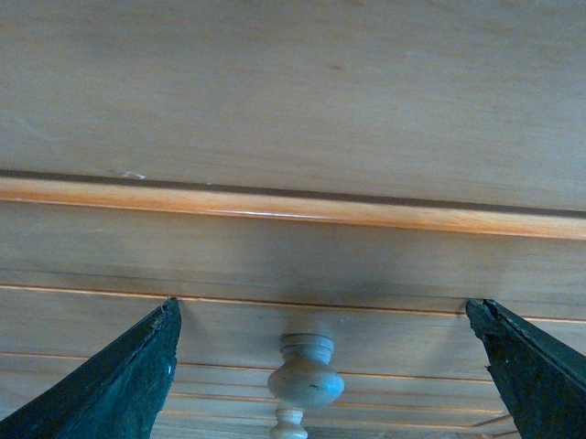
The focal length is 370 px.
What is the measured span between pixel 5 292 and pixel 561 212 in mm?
142

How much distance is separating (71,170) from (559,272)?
4.26 inches

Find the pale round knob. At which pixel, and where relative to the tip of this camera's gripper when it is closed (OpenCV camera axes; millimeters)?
(307, 380), offset (-4, 25, 11)

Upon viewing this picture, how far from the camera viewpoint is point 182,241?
8.0 centimetres

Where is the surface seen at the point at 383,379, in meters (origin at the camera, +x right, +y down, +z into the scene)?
(0.039, 0.068, 0.159)

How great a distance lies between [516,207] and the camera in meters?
0.070

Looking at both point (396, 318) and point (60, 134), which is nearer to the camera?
point (60, 134)

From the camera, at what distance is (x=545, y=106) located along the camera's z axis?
0.179 ft

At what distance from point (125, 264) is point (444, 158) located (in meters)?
0.075

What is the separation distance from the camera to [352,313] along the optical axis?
0.107 m

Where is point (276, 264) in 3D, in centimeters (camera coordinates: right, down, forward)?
(-0.4, 1.0, 8.5)

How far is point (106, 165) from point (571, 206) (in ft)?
0.288

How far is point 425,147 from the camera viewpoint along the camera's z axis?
6.0 cm

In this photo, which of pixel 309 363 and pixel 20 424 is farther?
pixel 309 363

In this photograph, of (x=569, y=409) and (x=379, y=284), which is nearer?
(x=569, y=409)

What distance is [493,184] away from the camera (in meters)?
0.066

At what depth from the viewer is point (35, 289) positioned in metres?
0.102

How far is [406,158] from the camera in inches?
2.43
